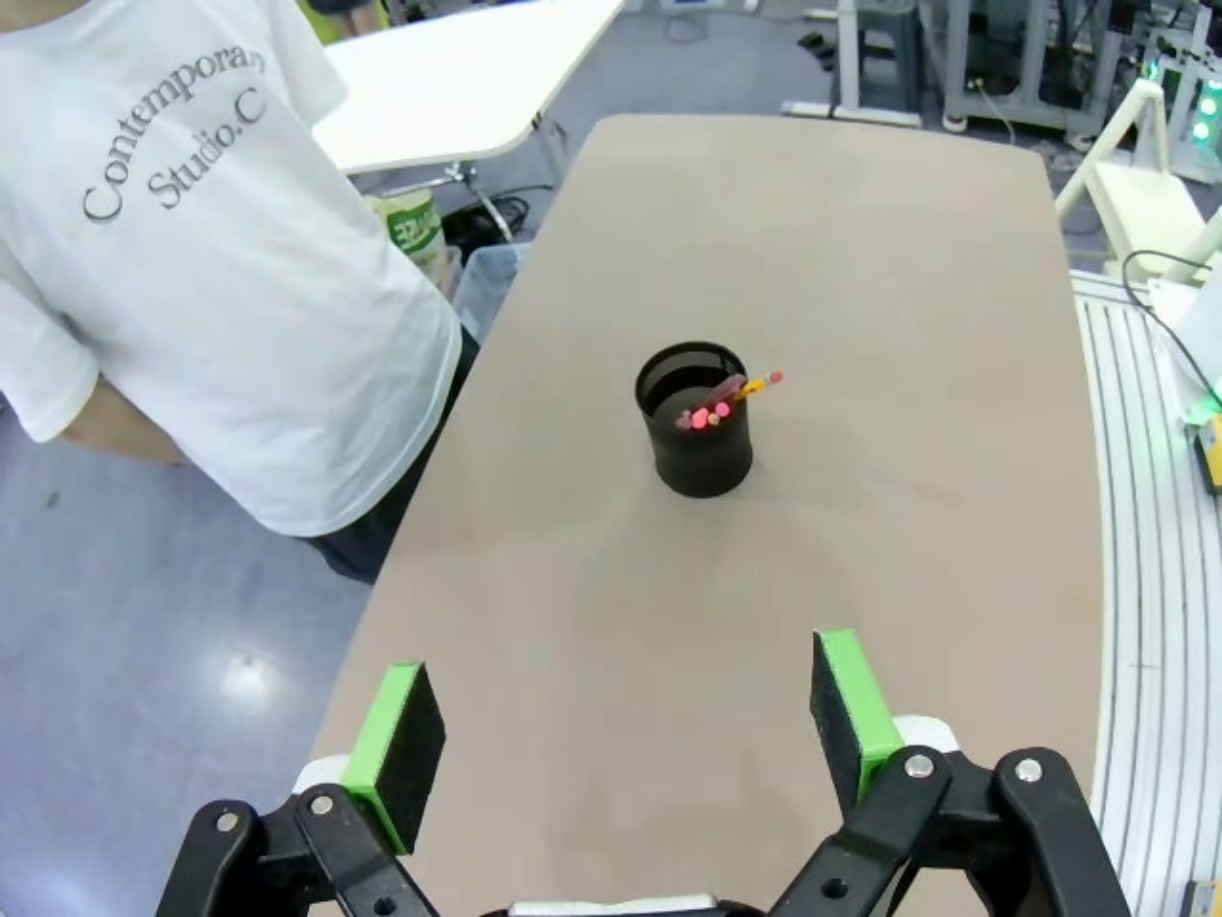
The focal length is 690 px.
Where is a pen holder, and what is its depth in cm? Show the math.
Position in the image: (701, 463)
Endpoints: (687, 342), (699, 496)
Apparent size = √((699 - 687)² + (496 - 342)²) = 154 px
Actual size ≈ 12.3 cm
Depth = focal length · actual size / apparent size = 690 · 12.3 / 154 = 55.1 cm
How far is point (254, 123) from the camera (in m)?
0.519
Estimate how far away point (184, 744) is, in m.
1.567
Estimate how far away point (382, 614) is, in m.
0.569
